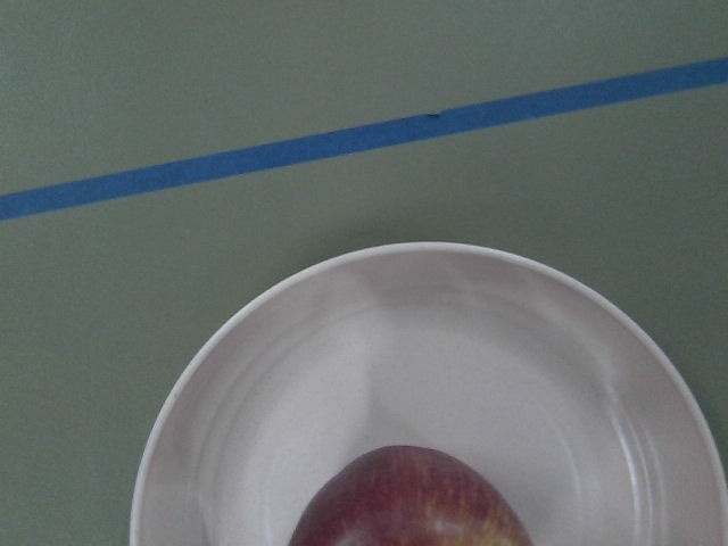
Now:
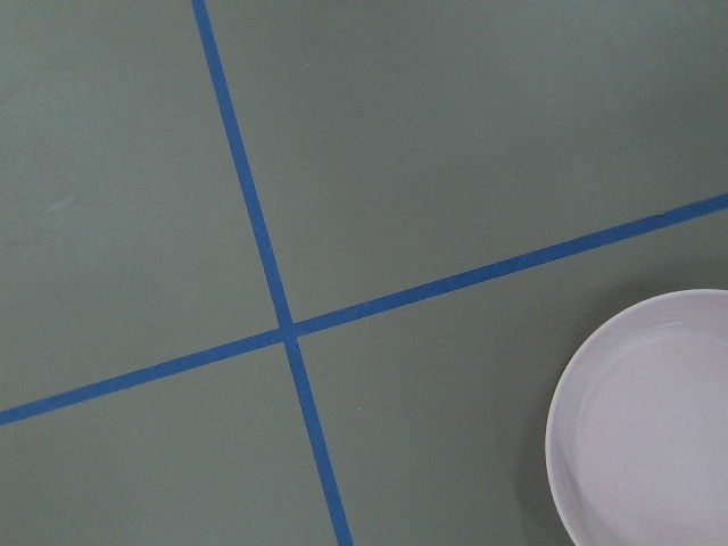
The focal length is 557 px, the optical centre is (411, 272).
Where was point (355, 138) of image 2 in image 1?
out of view
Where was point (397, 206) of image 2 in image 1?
out of view
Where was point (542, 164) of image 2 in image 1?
out of view
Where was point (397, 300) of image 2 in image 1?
out of view
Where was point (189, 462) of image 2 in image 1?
out of view
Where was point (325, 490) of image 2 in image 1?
out of view
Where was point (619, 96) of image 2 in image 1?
out of view
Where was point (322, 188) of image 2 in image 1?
out of view
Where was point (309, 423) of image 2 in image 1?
out of view
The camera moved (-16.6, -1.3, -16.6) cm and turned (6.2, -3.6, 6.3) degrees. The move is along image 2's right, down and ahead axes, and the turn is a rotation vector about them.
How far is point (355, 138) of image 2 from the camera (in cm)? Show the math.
Match in image 1: out of view, so can't triangulate
Depth ≈ 39.5 cm
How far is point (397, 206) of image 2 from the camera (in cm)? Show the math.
Match in image 1: out of view, so can't triangulate
Depth ≈ 38.6 cm
